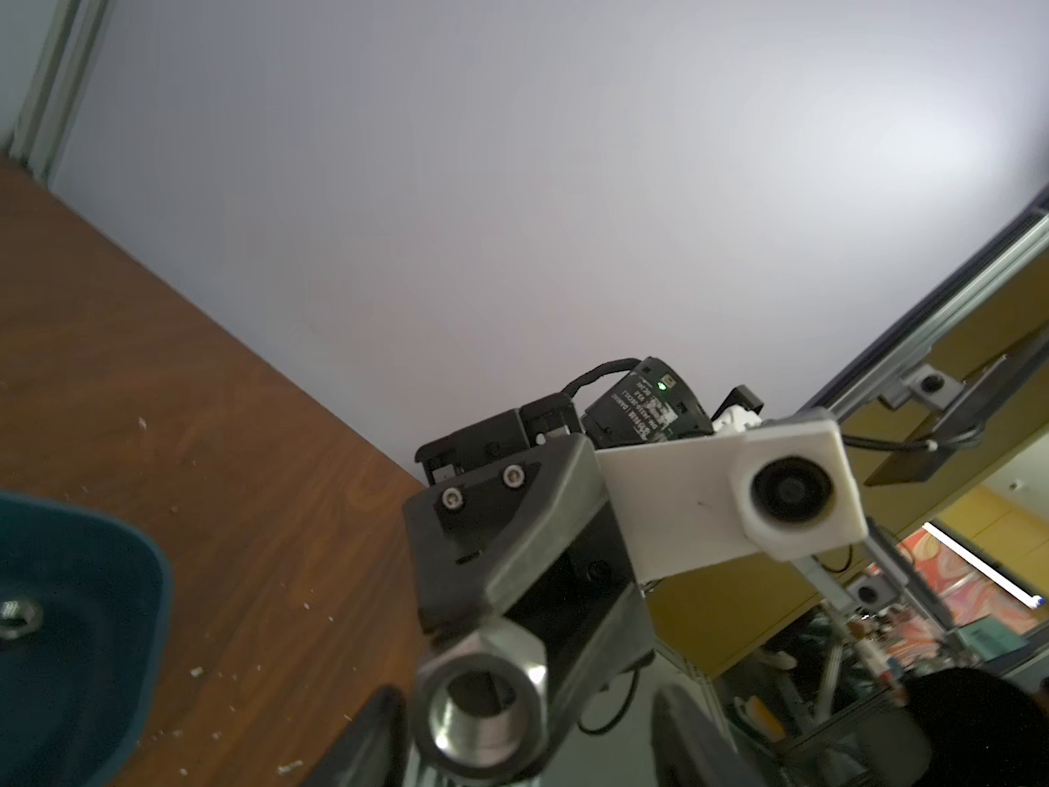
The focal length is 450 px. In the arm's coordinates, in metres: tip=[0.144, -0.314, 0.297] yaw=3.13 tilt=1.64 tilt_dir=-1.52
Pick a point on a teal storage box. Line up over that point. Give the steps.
Teal storage box: at (52, 558)
Where the gripper would land: below the image
Offset right in the image ~ -0.172 m
Offset up in the image ~ 0.157 m
Image right, in the arm's axes = (cos(yaw), sin(yaw)) = (cos(3.13), sin(3.13)) = (-1.000, 0.012)
Image up, in the arm's axes = (-sin(yaw), cos(yaw)) = (-0.012, -1.000)
Move = offset right * image right + offset up * image up = -0.172 * (-1.000, 0.012) + 0.157 * (-0.012, -1.000) = (0.170, -0.159) m
Goal = tip + move = (0.144, -0.314) + (0.170, -0.159) = (0.314, -0.473) m
Length of the move = sqrt(0.170**2 + (-0.159)**2) = 0.233 m
Lined up before moving (within 0.02 m)? 0.233 >= 0.02, so no
